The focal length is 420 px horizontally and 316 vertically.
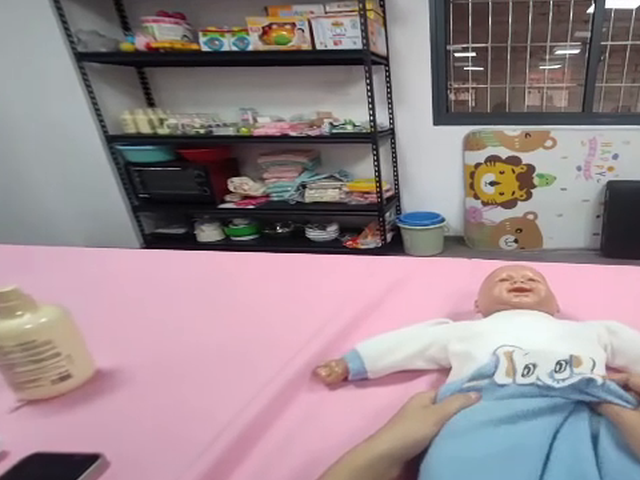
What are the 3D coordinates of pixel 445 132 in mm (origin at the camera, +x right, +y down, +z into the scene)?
(647, -761, 2152)

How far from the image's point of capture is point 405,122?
2.21 meters

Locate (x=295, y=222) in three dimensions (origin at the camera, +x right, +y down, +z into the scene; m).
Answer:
(-0.123, -0.142, 2.720)

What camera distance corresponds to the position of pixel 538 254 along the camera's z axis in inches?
88.78

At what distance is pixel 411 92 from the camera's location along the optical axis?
2.10 metres

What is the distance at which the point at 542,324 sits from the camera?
46.2cm

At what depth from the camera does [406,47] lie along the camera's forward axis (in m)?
2.02

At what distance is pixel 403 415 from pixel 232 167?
8.433 ft

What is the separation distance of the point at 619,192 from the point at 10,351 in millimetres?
2466

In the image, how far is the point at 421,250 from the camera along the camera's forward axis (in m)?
2.38

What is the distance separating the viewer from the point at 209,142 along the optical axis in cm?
261.0

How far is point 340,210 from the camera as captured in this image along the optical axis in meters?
2.48

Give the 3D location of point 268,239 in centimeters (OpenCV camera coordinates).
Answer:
(-27.1, -1.0, 278.5)

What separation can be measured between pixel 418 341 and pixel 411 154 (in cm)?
195.5

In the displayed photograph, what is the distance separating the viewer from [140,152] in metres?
2.83

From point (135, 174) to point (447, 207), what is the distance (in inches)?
71.54
